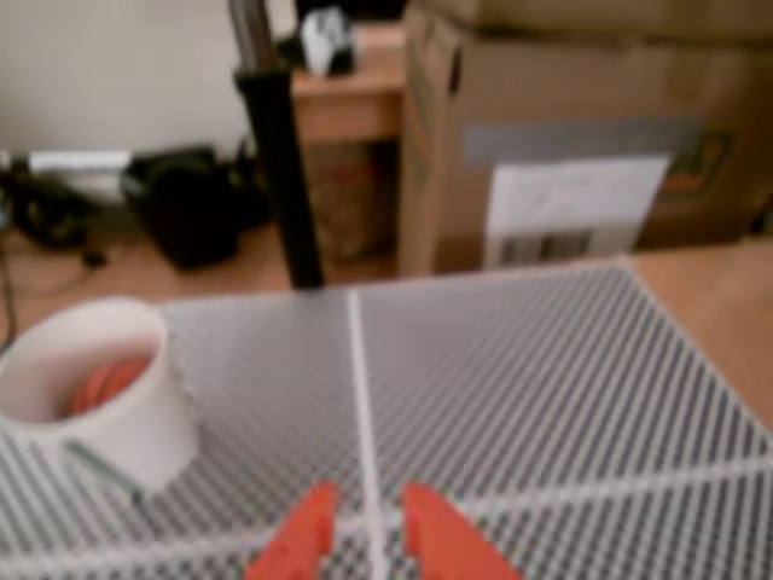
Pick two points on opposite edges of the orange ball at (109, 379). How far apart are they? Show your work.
True span ≈ 5.5 cm
Edge pixels: (68, 413), (137, 358)
Span in pixels = √((137 − 68)² + (413 − 358)²) = 88 px
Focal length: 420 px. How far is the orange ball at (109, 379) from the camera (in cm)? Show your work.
Depth = focal length × true span ÷ span in pixels = 420 × 5.5 ÷ 88 = 26.2 cm
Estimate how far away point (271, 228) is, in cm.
124.7
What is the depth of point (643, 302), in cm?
36.6
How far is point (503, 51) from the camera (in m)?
0.402
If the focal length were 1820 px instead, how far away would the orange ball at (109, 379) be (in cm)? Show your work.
Depth = focal length × true span ÷ span in pixels = 1820 × 5.5 ÷ 88 = 113.8 cm
